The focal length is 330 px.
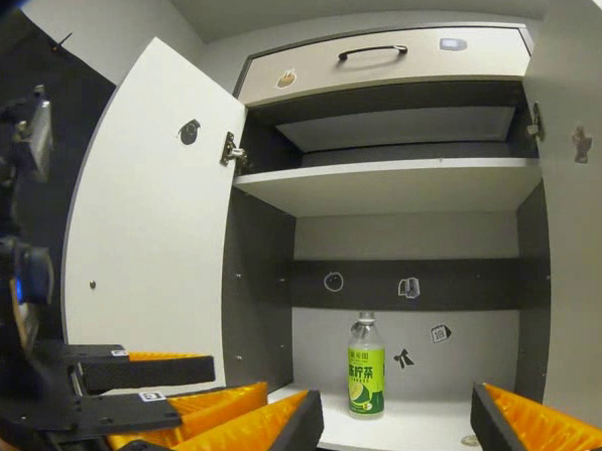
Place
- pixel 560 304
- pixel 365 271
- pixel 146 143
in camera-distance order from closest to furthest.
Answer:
pixel 560 304, pixel 146 143, pixel 365 271

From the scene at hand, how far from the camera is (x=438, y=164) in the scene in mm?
394

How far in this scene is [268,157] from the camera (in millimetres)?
616

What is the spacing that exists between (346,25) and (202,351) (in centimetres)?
177.2

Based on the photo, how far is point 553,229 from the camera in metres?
0.286

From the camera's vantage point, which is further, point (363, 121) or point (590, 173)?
point (363, 121)

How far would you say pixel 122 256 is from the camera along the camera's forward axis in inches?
12.85

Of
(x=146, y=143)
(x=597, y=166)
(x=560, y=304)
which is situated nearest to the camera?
(x=597, y=166)

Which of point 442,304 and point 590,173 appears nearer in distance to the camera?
point 590,173

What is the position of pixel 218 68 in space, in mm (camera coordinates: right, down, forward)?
(-554, -1035, 1670)

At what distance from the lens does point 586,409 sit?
14.6 cm

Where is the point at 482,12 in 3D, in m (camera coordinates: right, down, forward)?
(0.832, -1.346, 1.162)

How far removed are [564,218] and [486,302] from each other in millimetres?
316

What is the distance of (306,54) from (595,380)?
66.8cm

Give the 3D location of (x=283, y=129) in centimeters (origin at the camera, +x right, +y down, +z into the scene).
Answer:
(-4.4, -22.4, 64.4)

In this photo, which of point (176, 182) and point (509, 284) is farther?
point (509, 284)

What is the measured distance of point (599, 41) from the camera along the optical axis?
4.99 inches

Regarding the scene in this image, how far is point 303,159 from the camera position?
76.1 centimetres

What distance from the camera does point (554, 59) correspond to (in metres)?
0.225

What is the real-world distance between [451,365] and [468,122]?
536 millimetres

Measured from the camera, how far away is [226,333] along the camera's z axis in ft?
1.554

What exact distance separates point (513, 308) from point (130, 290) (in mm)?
616

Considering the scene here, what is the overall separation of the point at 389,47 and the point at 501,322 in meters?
0.594
